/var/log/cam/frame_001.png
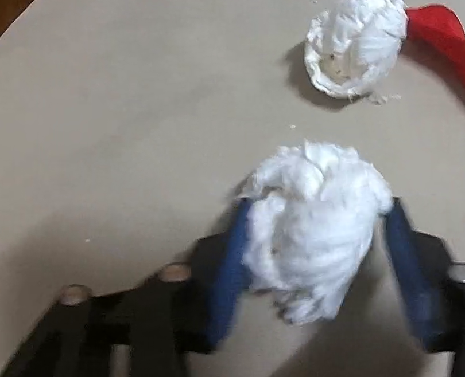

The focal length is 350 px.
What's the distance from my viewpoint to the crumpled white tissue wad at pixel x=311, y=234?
10cm
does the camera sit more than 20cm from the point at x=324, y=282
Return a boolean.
false
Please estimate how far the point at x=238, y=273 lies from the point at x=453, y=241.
9cm
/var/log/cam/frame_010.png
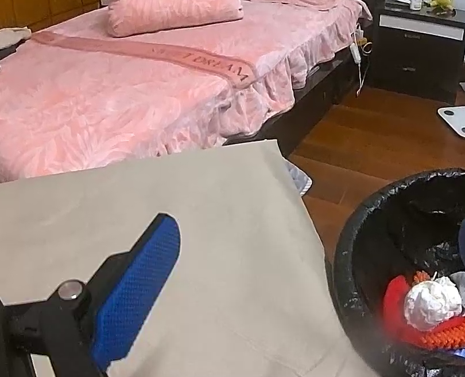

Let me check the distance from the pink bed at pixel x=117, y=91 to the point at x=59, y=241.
60cm
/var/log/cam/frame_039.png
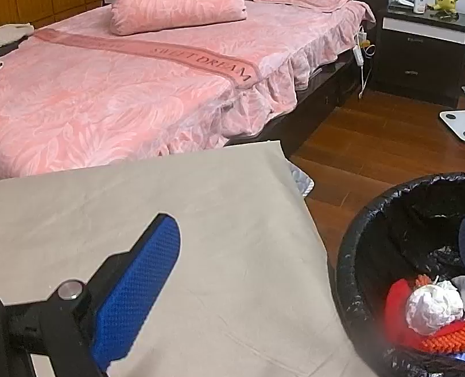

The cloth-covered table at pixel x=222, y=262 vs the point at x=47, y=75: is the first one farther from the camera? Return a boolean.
false
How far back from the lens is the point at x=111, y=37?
140cm
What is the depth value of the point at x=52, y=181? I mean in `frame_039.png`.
54cm
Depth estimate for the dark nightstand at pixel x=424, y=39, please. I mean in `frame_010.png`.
149cm
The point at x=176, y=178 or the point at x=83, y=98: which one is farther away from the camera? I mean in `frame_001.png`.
the point at x=83, y=98
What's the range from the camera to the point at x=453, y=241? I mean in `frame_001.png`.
13cm
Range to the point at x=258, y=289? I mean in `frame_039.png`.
36cm
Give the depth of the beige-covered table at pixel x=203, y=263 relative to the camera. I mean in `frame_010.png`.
40cm
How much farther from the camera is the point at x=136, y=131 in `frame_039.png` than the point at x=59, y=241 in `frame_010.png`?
33cm
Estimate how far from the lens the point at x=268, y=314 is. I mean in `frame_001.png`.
12cm
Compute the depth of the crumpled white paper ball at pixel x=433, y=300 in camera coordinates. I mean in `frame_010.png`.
33cm
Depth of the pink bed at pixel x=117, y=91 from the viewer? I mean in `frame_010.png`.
93cm
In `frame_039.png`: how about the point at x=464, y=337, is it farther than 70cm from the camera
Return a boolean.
false
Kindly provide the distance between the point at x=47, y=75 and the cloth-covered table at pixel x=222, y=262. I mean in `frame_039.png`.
106cm
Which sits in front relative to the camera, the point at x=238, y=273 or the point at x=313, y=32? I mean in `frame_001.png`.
the point at x=238, y=273
